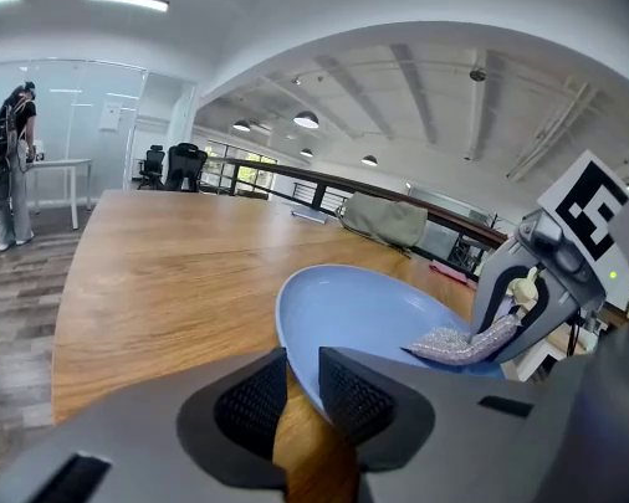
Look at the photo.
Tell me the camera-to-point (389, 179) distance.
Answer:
5.25 m
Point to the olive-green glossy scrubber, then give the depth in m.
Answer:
There isn't an olive-green glossy scrubber in this view.
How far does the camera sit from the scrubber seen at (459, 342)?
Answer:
0.17 m
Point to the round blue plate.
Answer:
(372, 309)
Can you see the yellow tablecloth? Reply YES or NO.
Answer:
NO
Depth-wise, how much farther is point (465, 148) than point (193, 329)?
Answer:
3.74 m
